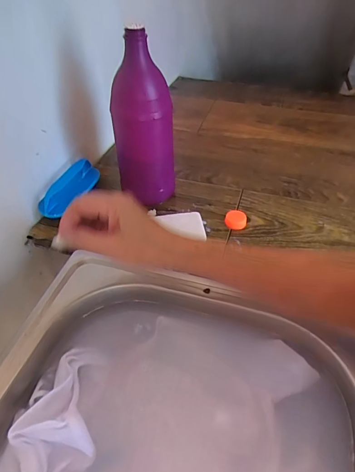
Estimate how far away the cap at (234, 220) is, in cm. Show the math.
Edges: (224, 220), (247, 220)
True size: about 3.5 cm
Size in the image = 247 - 224 = 23 px
Focal length: about 350 px
Distance from the camera = focal length * true size / size in the image = 350 * 3.5 / 23 = 53.3 cm
